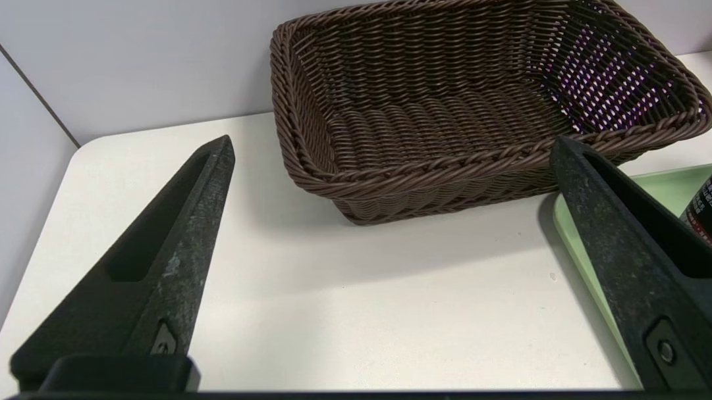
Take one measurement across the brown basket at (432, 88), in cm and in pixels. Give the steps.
Physical size ≈ 29.7 cm
Opposite edges: (276, 128), (683, 66)
Apparent size = √((683 − 276)² + (128 − 66)²) = 412 px
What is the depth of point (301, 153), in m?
0.276
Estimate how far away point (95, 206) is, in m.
0.384
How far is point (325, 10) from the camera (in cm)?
38.0
